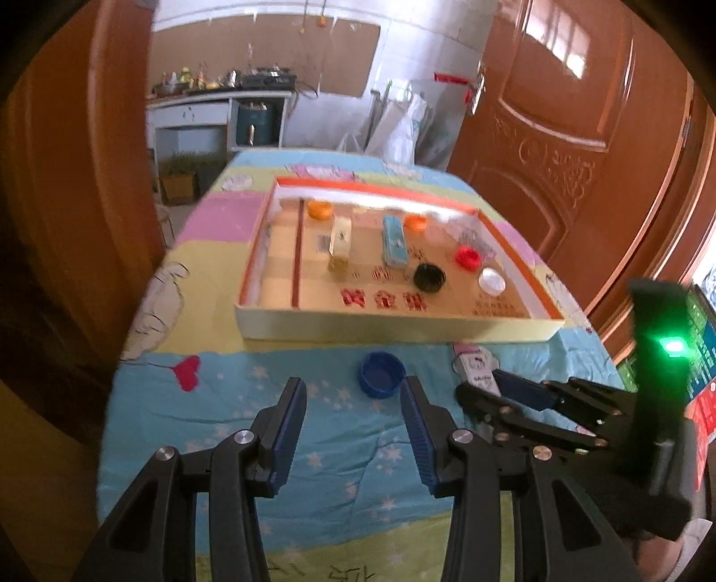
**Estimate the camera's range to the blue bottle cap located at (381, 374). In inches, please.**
7.0 in or so.

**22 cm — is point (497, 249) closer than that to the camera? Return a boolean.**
False

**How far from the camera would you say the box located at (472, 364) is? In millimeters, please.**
The camera is 193 mm from the box located at (472, 364).

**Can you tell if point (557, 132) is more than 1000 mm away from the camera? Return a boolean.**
False

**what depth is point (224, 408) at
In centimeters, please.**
I'd estimate 14.3 cm.

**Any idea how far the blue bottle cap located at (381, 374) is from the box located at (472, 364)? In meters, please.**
Around 0.073 m.

